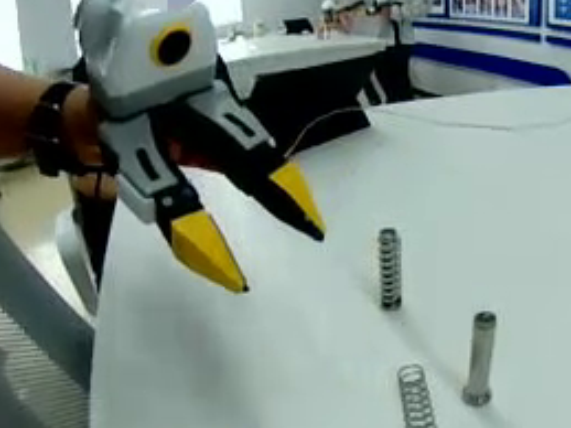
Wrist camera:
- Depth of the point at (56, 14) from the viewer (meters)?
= 3.779
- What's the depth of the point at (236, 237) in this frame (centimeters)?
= 44.4
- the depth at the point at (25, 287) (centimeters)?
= 30.2
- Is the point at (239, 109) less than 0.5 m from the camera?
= Yes.
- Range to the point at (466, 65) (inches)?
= 135.7
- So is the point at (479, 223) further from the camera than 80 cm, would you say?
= No.
